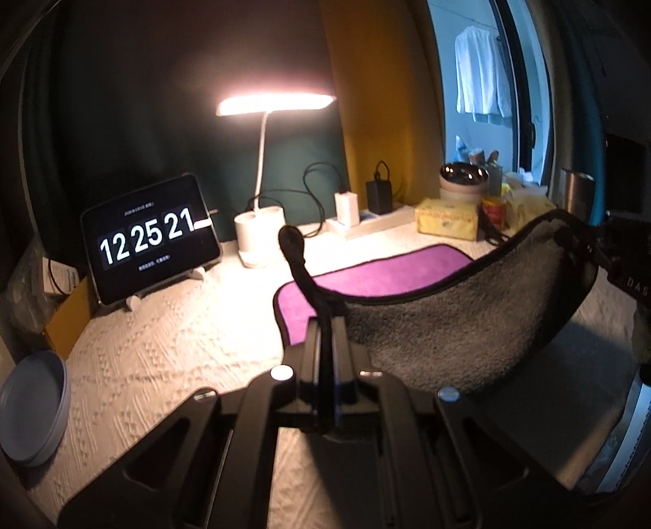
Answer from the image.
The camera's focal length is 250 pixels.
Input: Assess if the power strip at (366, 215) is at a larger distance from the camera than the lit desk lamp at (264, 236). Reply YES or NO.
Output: YES
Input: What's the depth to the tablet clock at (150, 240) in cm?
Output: 35.5 cm
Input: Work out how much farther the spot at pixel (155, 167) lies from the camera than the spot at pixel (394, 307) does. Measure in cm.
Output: 23.0 cm
